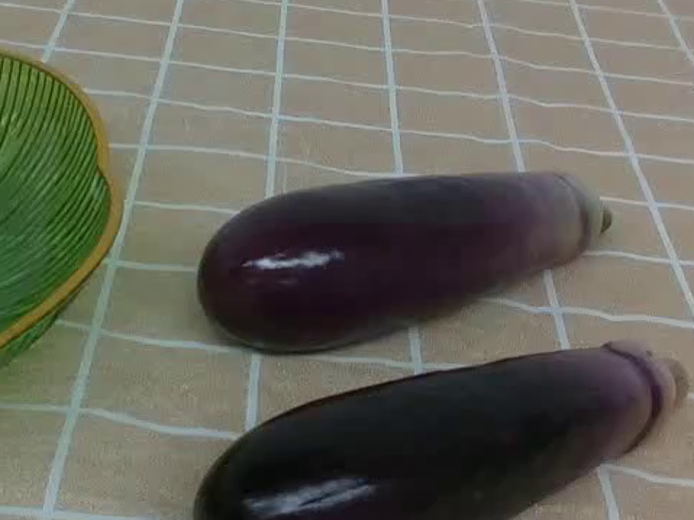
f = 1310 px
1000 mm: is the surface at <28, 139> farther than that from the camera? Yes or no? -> no
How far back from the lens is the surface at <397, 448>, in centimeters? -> 29.7 cm
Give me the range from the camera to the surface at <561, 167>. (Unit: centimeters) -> 50.8 cm
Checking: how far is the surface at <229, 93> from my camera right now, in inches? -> 20.6 in
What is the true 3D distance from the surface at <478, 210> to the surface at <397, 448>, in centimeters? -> 12.3 cm
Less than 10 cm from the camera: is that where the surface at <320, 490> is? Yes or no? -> no
